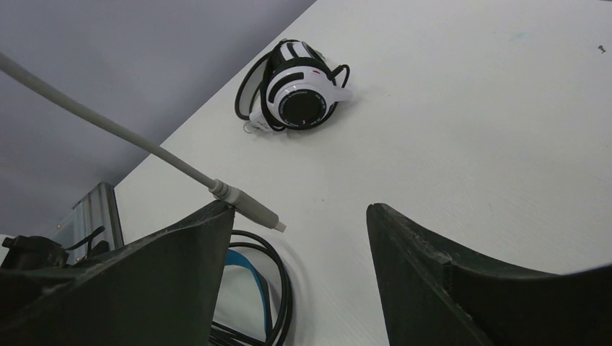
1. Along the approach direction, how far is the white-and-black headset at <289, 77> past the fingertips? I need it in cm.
Close to 27.6 centimeters.
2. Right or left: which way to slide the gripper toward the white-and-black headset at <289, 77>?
For the white-and-black headset at <289, 77>, it's left.
